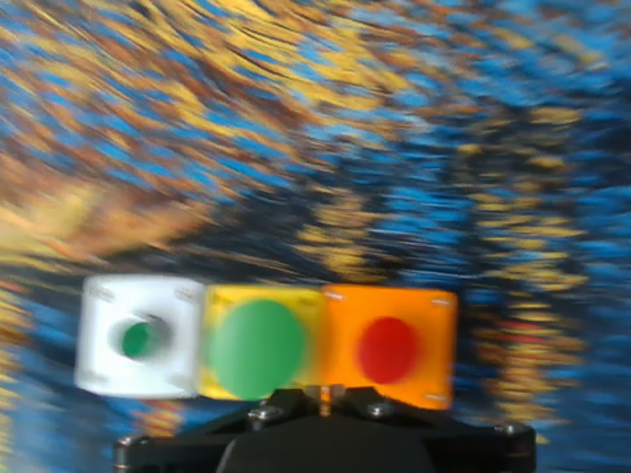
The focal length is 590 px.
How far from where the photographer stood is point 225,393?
374mm

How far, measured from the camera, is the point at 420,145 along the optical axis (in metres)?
0.430

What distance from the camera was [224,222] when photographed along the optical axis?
1.460 feet

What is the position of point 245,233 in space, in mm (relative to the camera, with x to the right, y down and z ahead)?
(-52, -2, 443)

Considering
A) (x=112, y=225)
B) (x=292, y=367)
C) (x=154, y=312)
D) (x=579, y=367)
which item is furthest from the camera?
(x=112, y=225)

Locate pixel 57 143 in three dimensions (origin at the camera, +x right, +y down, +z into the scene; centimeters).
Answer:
(-19.8, -7.1, 46.5)

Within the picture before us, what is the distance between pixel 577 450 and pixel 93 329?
1.100 ft

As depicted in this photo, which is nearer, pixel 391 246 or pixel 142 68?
pixel 391 246

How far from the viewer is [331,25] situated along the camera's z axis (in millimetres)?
442

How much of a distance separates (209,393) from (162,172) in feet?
0.569

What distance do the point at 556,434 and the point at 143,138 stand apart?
14.54 inches

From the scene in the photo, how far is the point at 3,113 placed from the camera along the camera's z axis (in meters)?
0.472

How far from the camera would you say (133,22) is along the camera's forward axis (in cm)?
46.3

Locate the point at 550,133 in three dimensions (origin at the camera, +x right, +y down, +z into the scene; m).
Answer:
(0.167, -0.074, 0.419)

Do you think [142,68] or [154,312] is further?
[142,68]

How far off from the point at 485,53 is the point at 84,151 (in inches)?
12.19

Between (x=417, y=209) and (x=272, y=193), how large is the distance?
10.7 centimetres

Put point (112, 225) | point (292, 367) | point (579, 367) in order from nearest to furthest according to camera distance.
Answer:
1. point (292, 367)
2. point (579, 367)
3. point (112, 225)

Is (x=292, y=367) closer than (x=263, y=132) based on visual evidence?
Yes

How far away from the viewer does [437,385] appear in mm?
357

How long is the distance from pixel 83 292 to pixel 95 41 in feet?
0.634

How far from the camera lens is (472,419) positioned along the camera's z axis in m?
0.417

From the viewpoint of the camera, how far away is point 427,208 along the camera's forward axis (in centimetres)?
42.7
